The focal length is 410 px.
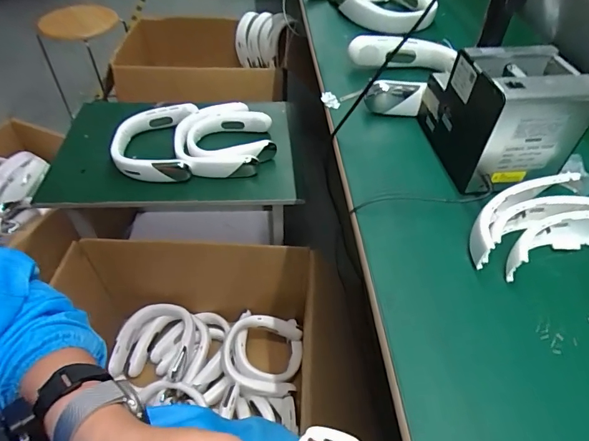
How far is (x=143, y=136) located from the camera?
1039 millimetres

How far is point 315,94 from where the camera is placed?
1.623m

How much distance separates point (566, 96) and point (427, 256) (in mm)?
232

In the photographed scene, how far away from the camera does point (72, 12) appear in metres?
1.559

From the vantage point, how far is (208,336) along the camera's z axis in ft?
3.803

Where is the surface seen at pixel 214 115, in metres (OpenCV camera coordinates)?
(-0.201, -0.266, 1.030)

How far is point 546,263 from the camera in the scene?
470 mm

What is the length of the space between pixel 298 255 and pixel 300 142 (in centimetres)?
41.2

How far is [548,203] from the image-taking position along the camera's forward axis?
0.478 m

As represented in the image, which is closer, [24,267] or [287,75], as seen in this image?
[24,267]

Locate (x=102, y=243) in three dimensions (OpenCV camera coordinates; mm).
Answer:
(-452, 55, 960)

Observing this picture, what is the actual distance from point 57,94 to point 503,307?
2140mm

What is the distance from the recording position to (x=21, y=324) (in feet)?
1.112

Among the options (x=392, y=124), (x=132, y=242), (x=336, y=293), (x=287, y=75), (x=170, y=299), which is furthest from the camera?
(x=287, y=75)

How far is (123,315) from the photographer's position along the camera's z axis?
3.705 feet

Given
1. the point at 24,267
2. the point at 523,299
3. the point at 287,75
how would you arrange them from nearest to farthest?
the point at 24,267, the point at 523,299, the point at 287,75

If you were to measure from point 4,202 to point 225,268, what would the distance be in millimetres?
705

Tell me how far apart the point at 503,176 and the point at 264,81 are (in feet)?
3.427

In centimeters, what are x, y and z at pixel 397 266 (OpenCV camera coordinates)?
(12.2, 5.4, 48.1)

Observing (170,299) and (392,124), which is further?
(170,299)

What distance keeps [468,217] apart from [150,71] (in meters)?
1.234

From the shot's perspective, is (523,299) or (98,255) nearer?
(523,299)

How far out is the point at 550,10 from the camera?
231.7 centimetres
